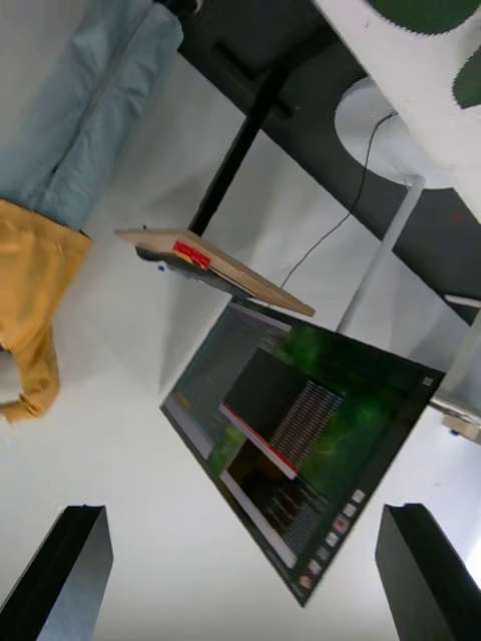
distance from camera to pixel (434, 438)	2.6m
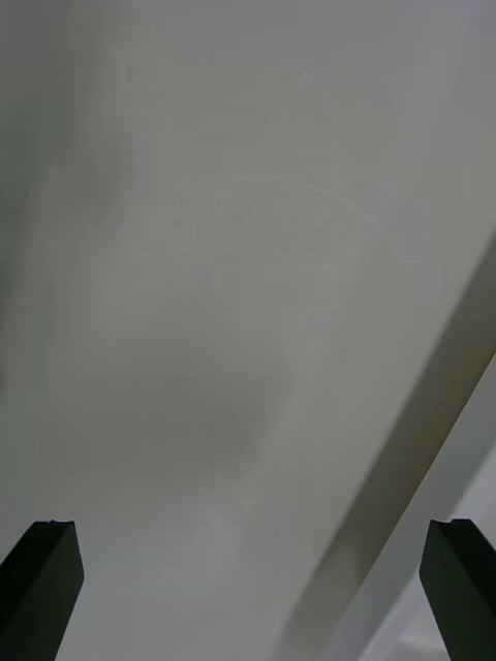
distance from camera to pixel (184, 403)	0.2m
